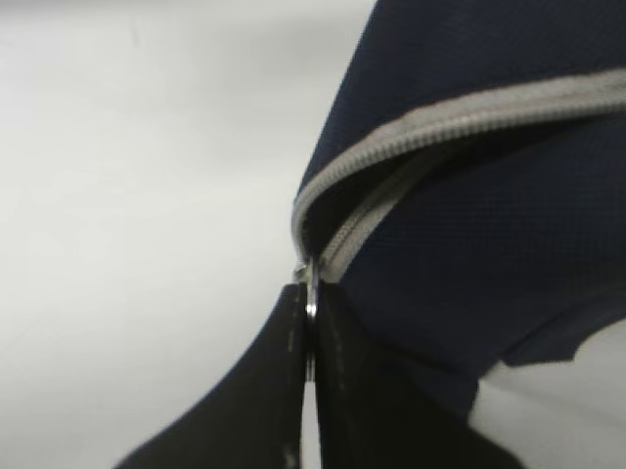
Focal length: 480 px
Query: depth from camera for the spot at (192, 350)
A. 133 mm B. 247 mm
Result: B
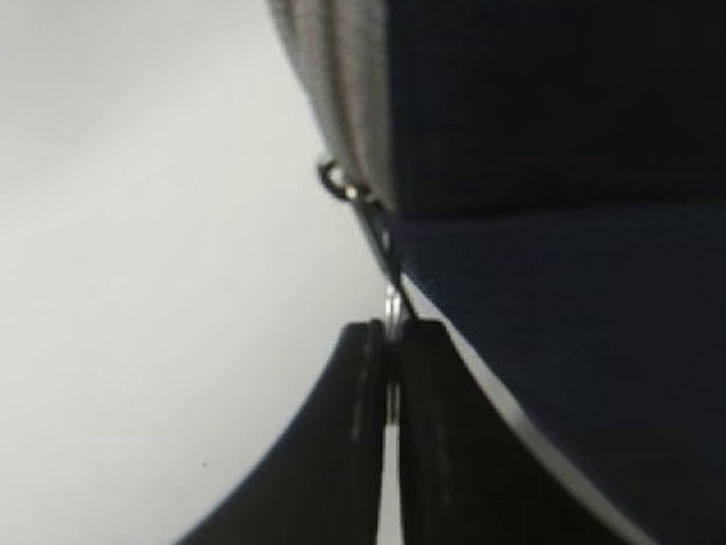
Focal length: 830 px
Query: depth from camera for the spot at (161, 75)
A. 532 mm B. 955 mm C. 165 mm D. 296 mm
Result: D
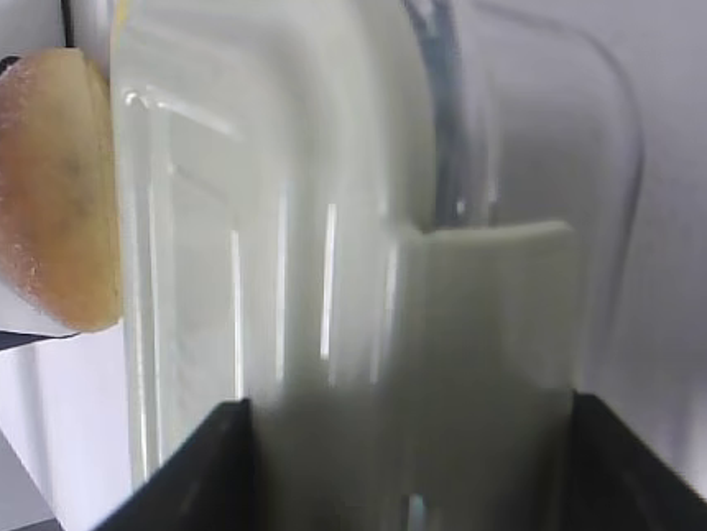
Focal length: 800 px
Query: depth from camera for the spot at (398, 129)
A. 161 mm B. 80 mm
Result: B
